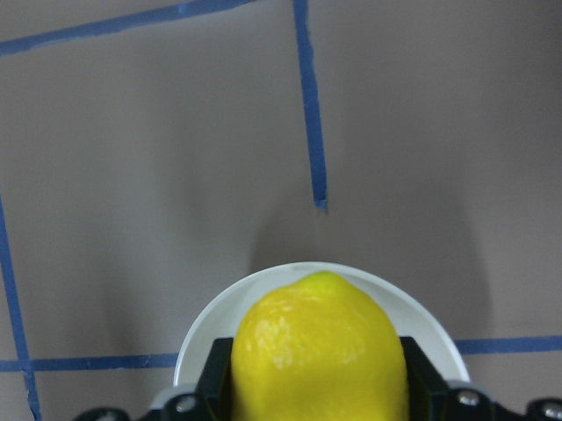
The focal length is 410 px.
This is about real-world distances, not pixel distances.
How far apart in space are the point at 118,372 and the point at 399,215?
23.6cm

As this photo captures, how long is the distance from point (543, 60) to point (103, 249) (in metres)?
0.315

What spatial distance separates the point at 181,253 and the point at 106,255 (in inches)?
2.28

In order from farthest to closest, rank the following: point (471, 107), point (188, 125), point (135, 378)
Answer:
point (135, 378)
point (188, 125)
point (471, 107)

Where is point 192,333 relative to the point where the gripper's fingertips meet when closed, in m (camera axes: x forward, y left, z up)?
(0.057, 0.060, -0.008)

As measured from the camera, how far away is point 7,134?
0.303 m

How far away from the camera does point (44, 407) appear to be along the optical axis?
32.2cm

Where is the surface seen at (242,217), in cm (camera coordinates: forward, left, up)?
(27.9, 2.7, -0.4)

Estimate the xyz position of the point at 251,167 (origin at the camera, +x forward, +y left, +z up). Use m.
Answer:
(0.275, 0.021, 0.029)

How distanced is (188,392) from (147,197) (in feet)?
0.639

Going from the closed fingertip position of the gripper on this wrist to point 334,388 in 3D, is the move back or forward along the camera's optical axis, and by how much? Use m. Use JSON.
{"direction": "back", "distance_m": 0.031}

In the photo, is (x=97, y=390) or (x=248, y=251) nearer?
(x=248, y=251)

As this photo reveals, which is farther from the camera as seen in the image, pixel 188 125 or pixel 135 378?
pixel 135 378

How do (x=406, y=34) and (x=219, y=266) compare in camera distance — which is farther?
(x=219, y=266)

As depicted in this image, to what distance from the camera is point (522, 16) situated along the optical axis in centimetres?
23.9

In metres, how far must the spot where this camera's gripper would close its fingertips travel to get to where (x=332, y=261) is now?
0.116

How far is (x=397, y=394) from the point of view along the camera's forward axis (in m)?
0.134

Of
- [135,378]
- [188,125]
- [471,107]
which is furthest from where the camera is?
[135,378]

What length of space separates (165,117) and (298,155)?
96 mm

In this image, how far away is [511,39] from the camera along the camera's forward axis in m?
0.241

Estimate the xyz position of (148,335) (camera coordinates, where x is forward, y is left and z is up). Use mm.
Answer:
(300, 99, -92)

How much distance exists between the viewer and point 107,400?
31.1 cm

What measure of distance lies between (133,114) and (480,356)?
0.284 metres

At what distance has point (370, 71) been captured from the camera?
25.6 cm

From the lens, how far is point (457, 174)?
25.4 cm

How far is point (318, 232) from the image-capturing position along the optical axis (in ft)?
0.892

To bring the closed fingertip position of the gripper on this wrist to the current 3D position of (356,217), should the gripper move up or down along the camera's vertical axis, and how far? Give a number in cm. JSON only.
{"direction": "up", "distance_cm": 5.3}
